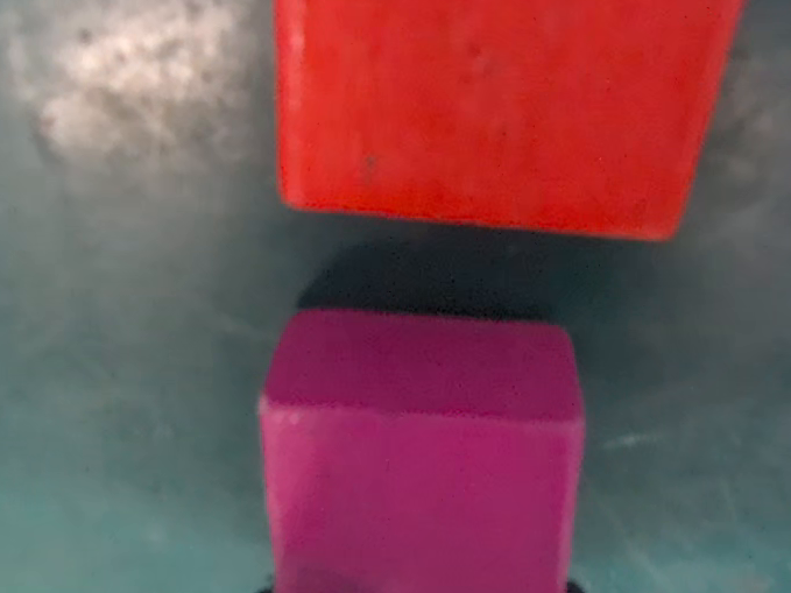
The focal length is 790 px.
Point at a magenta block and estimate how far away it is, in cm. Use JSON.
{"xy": [418, 418], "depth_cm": 7.0}
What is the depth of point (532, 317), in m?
0.083
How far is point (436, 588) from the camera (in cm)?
7.8
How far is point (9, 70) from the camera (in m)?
0.072
